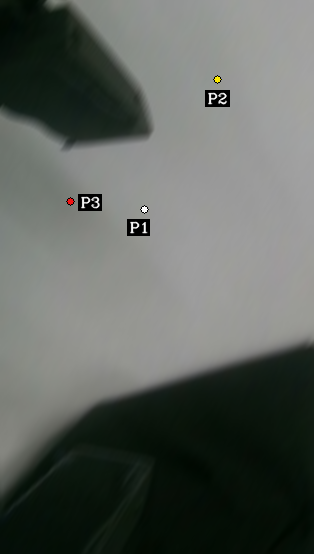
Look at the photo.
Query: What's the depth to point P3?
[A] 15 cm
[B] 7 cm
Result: A
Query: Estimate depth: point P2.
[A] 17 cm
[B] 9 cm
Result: A
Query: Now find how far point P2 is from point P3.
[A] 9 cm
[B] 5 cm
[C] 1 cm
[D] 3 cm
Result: A
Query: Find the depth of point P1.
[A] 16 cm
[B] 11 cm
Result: A
